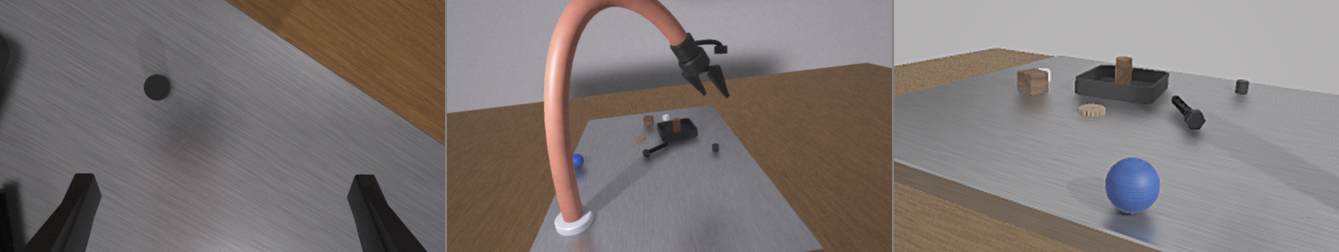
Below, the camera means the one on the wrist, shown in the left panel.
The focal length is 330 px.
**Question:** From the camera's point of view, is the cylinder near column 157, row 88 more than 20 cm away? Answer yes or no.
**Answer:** yes

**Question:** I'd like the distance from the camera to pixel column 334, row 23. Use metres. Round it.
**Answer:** 1.28 m

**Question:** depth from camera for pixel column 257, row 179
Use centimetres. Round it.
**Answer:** 34 cm

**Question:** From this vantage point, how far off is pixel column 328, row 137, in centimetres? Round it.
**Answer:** 35 cm

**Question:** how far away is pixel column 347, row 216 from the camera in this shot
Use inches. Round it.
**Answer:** 14 in

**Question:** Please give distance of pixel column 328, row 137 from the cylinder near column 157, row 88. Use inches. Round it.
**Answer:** 7 in

